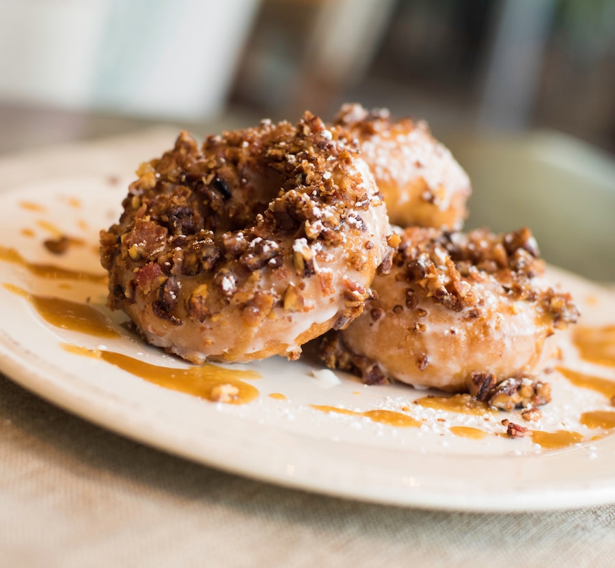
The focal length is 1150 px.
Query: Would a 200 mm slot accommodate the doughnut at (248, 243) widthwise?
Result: Yes
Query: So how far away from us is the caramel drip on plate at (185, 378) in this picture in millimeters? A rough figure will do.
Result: 321
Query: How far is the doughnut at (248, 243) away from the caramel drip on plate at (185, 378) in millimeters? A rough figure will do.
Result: 42
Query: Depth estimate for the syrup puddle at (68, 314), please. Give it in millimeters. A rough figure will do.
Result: 346
